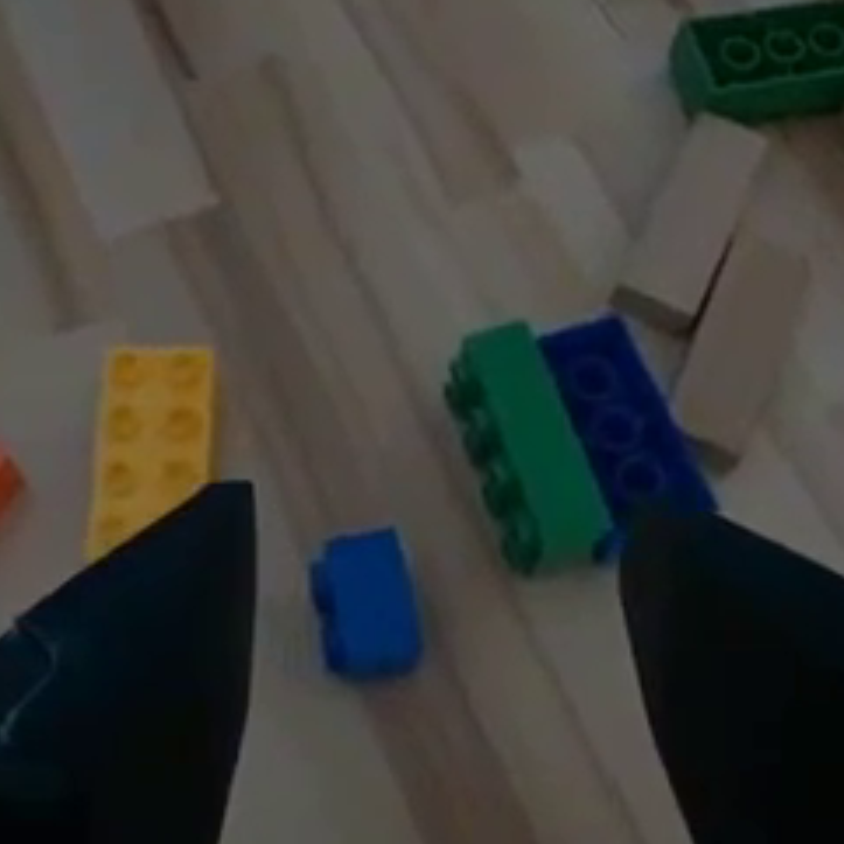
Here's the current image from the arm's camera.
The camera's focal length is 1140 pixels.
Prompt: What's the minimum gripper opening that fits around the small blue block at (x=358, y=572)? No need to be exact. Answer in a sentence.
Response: That'd be about 1 inch.

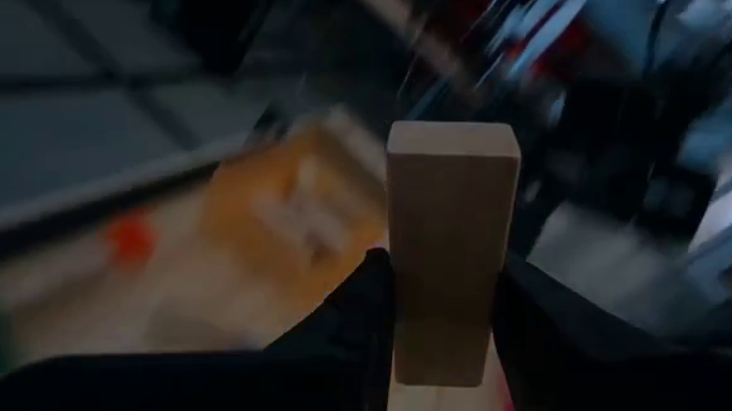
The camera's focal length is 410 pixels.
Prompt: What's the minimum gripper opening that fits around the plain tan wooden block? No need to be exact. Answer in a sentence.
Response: That'd be about 1 inch.

